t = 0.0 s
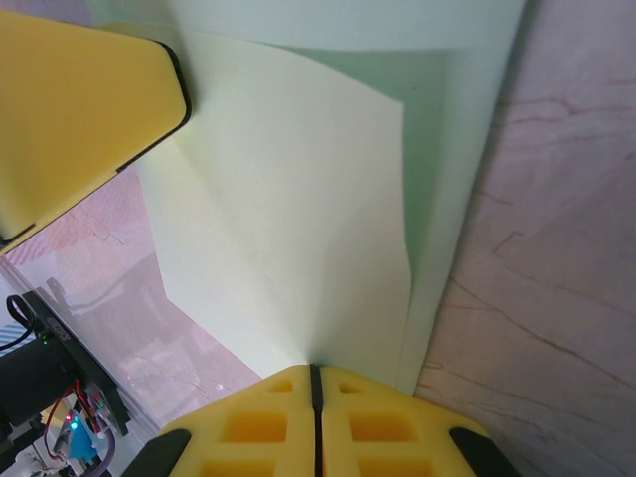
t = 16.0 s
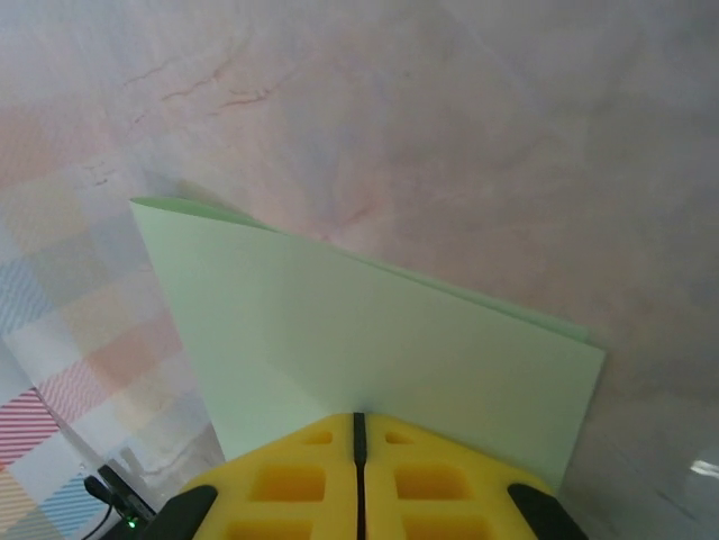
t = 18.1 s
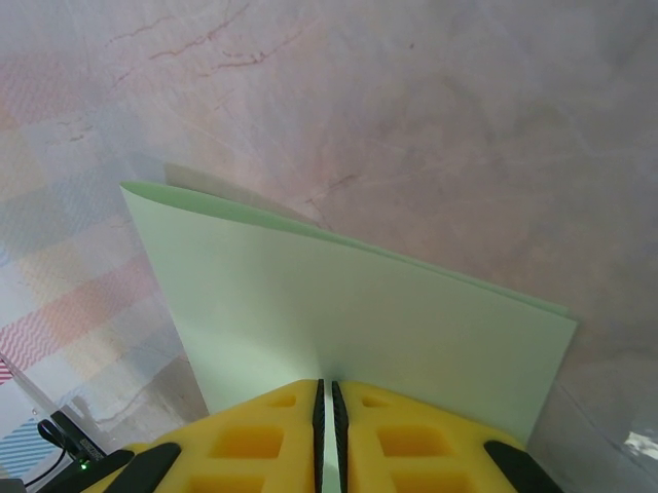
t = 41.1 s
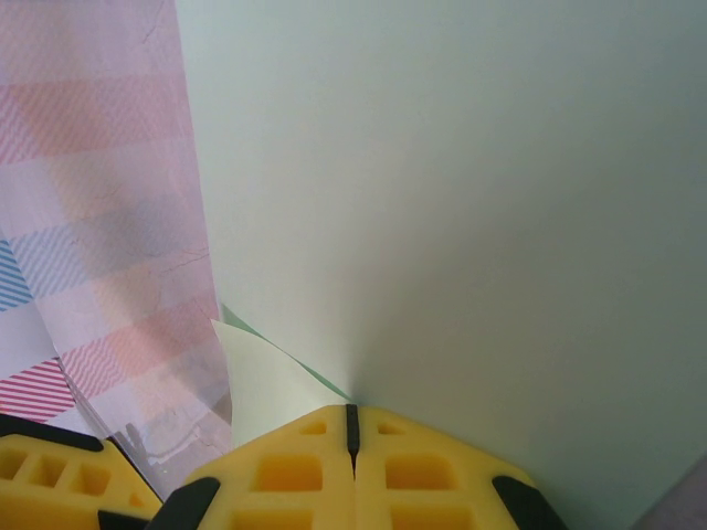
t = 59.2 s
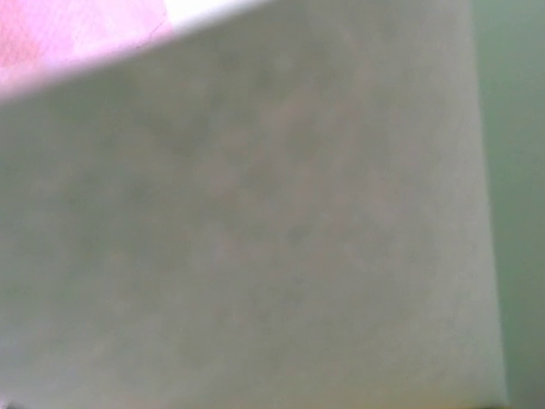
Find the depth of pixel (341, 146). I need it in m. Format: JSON {"answer_m": 0.052}
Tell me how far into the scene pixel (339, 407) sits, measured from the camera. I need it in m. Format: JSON {"answer_m": 0.064}
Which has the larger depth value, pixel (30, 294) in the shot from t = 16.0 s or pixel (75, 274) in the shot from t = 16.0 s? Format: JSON {"answer": "pixel (30, 294) in the shot from t = 16.0 s"}
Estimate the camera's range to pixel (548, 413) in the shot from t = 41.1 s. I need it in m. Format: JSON {"answer_m": 0.060}
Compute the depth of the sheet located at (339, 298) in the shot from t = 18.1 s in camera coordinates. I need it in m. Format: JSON {"answer_m": 0.075}
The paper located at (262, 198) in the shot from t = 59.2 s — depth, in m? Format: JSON {"answer_m": 0.054}
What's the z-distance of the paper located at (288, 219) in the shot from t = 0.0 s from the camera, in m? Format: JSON {"answer_m": 0.077}
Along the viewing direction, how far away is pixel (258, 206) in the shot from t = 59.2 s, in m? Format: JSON {"answer_m": 0.054}
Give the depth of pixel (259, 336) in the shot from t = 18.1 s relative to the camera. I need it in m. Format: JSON {"answer_m": 0.099}
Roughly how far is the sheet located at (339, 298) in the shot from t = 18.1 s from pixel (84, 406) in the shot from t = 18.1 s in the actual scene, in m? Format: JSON {"answer_m": 0.359}
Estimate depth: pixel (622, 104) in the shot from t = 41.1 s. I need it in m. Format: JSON {"answer_m": 0.041}
